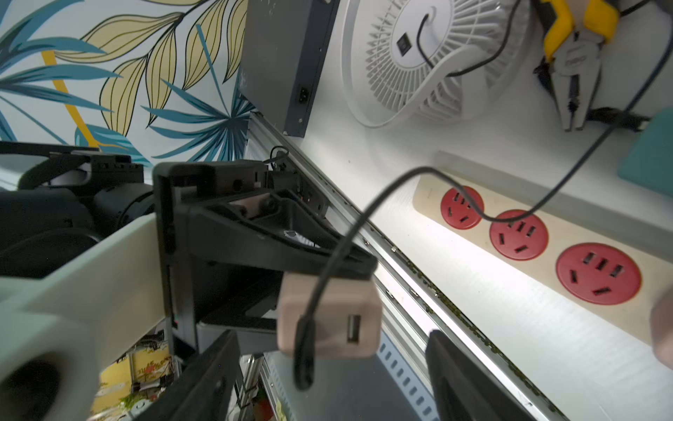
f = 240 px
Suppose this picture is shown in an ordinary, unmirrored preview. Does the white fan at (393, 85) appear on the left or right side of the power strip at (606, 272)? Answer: left
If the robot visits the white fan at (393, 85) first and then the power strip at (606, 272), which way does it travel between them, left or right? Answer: right
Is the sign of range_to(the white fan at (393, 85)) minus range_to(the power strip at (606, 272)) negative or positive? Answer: positive
